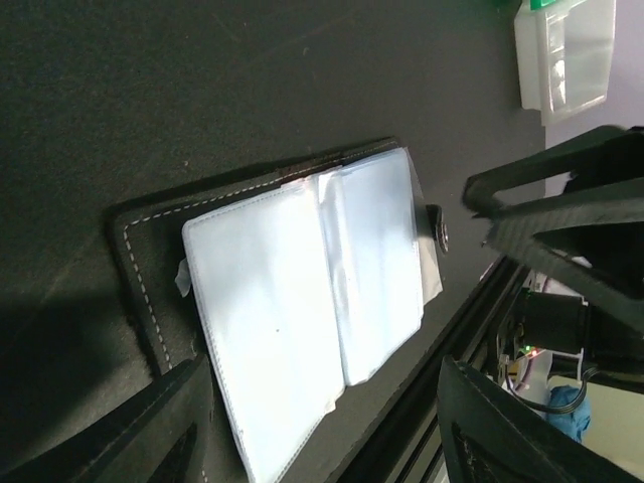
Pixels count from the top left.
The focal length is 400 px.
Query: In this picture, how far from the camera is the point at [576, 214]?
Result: 0.147 m
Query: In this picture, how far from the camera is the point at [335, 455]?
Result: 0.183 m
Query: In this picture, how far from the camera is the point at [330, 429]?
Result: 0.179 m
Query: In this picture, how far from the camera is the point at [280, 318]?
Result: 0.136 m
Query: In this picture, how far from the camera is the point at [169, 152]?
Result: 0.109 m
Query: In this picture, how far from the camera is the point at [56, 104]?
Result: 0.087 m
